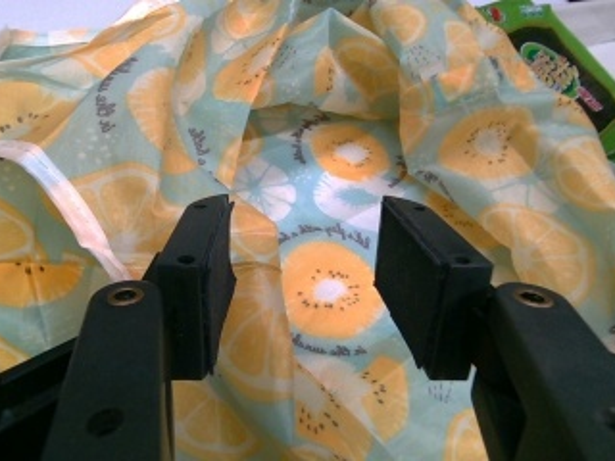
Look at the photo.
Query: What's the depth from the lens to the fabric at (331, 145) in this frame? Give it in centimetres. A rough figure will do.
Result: 24 centimeters.
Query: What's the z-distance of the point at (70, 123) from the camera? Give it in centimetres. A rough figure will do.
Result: 12 centimeters.
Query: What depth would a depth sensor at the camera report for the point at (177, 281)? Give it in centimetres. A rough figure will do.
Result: 7 centimeters.
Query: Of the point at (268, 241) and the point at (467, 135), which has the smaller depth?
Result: The point at (268, 241).
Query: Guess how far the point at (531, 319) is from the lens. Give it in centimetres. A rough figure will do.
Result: 7 centimeters.
